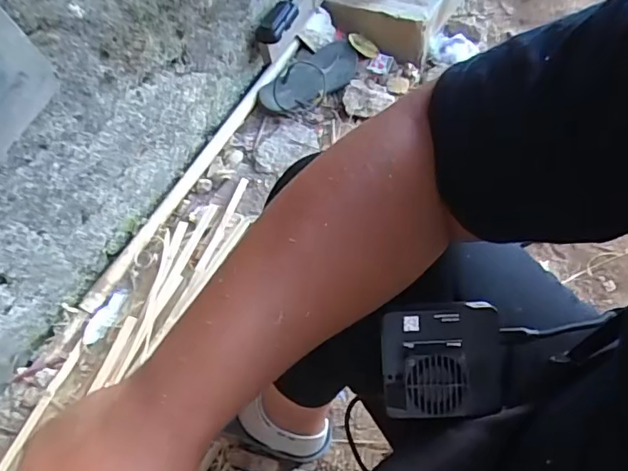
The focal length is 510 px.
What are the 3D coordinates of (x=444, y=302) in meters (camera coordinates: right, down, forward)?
(0.093, 0.048, 0.364)

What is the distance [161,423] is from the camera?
0.263 m

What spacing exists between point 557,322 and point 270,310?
226mm

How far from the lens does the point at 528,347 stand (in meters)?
0.348

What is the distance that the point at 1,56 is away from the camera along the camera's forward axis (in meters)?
0.571

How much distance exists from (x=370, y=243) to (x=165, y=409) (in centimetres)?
13.8

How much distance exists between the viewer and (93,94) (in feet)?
2.332

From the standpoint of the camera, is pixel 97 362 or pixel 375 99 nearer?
pixel 97 362

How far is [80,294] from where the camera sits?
82.0cm

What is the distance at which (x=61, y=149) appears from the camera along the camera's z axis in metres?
0.701

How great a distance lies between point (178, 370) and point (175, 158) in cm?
68.9

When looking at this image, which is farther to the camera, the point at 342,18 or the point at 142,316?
the point at 342,18

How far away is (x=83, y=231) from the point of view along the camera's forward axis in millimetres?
789

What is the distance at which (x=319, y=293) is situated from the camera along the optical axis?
0.280 m

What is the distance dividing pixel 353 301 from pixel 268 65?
0.836 metres

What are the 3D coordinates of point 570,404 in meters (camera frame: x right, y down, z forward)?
(0.159, 0.104, 0.314)

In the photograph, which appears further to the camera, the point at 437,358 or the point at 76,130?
the point at 76,130

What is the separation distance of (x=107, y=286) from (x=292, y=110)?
47.1cm

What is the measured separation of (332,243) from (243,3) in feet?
2.526

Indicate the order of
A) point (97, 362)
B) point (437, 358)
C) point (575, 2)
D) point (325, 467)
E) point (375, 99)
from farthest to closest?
point (575, 2) > point (375, 99) > point (97, 362) > point (325, 467) > point (437, 358)

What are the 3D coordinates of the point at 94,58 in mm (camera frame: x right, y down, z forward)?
(-291, -235, 689)

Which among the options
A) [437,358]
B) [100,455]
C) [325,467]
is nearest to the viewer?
[100,455]

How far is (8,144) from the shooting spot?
63.1 centimetres
